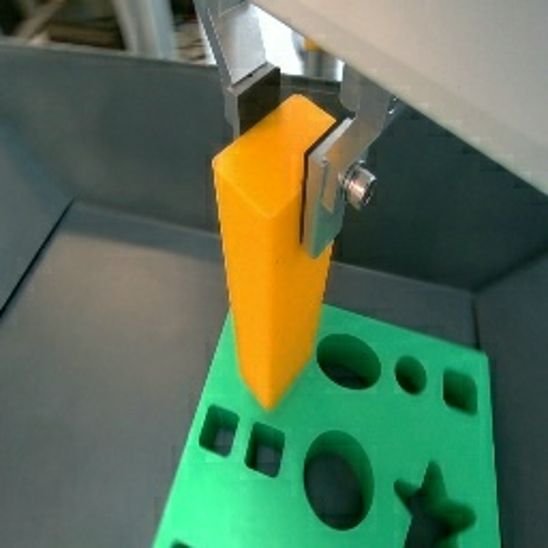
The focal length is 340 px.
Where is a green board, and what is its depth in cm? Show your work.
Pixel: (384, 420)
Edges: (193, 427), (491, 427)
Size in pixels = 491 - 193 = 298 px
Real size: about 23.8 cm
Depth = focal length * real size / size in pixels = 340 * 23.8 / 298 = 27.2 cm
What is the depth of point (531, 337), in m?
0.306
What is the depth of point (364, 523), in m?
0.237
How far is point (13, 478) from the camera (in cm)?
30.4
